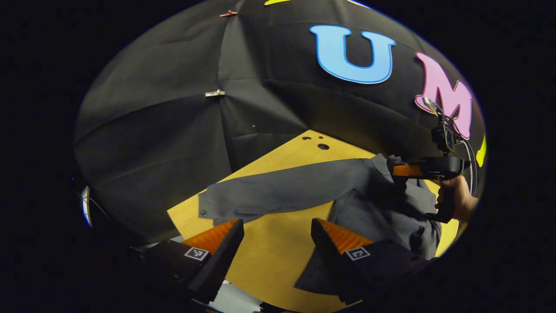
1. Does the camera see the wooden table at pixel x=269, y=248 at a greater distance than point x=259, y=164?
no
